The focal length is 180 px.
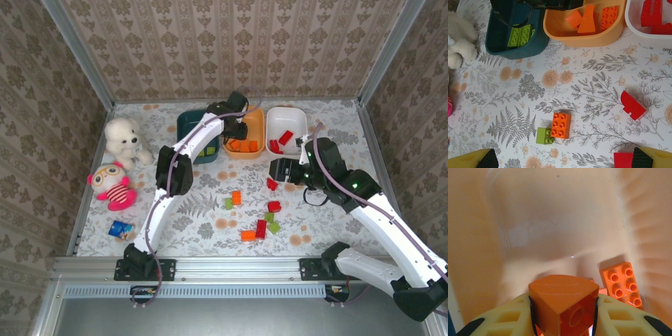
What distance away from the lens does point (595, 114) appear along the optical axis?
0.343m

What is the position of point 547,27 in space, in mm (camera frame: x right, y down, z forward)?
(-27, -117, 379)

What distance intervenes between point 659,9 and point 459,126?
572 mm

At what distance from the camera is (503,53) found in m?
0.426

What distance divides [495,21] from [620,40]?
0.335m

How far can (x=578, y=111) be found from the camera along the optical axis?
1.186 ft

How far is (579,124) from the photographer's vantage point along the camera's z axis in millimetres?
353

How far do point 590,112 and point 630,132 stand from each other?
0.265ft

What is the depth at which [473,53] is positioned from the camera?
55.9 centimetres

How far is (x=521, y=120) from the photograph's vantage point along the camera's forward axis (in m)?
0.423

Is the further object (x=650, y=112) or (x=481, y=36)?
(x=481, y=36)

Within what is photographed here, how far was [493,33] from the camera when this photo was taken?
48.2 centimetres

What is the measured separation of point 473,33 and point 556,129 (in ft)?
1.446

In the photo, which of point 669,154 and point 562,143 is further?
point 562,143

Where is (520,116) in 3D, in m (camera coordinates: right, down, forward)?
(-0.093, 0.077, 0.428)

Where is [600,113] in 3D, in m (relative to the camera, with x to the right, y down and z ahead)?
(0.076, 0.056, 0.340)

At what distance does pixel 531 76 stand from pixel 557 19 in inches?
5.79

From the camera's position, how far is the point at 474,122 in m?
0.501

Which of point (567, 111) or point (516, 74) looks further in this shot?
point (516, 74)

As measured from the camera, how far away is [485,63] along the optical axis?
545mm

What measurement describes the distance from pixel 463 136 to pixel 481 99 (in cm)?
11.9

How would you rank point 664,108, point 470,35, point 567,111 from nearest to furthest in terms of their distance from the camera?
point 664,108, point 567,111, point 470,35

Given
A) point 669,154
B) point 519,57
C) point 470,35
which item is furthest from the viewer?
point 470,35
